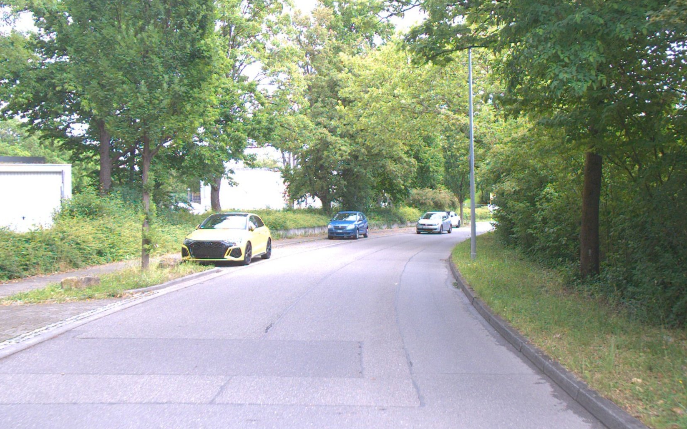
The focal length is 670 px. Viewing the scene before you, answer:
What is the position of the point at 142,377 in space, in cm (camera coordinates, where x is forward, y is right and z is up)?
(639, -190, -147)

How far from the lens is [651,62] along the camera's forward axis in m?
10.6

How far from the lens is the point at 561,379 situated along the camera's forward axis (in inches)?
243

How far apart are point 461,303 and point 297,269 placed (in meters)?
7.54

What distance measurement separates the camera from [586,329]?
7432mm

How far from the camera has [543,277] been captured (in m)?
14.7

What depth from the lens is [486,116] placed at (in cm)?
2300

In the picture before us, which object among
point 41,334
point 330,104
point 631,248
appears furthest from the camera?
point 330,104

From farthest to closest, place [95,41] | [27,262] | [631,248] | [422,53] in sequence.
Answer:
[27,262] > [95,41] > [422,53] > [631,248]

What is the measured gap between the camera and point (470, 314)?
10379mm

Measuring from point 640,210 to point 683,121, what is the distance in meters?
2.17

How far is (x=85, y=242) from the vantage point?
18.4 meters

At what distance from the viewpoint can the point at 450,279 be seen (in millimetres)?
16323

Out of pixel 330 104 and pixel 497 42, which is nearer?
pixel 497 42

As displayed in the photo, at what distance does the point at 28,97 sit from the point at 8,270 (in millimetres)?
12363

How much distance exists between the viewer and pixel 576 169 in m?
13.5

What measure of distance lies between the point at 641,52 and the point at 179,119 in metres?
9.19

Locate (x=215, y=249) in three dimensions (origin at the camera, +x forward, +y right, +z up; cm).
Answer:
(1815, -344, -90)

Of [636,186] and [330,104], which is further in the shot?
[330,104]

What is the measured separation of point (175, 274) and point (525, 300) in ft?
27.4

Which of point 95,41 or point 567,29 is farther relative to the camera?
point 95,41

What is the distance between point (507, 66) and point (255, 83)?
88.2ft

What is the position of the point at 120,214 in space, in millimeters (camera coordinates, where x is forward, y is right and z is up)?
(22895, -7535, -15)
